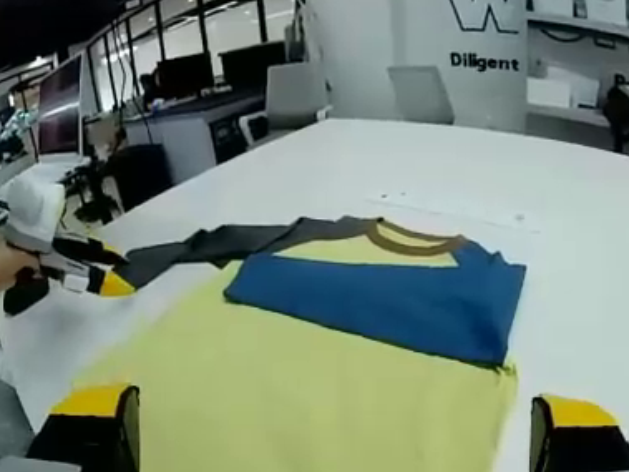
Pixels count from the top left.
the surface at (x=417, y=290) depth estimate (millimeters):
356
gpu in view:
NO
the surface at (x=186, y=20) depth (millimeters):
3811
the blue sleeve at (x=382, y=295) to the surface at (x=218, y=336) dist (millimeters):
174
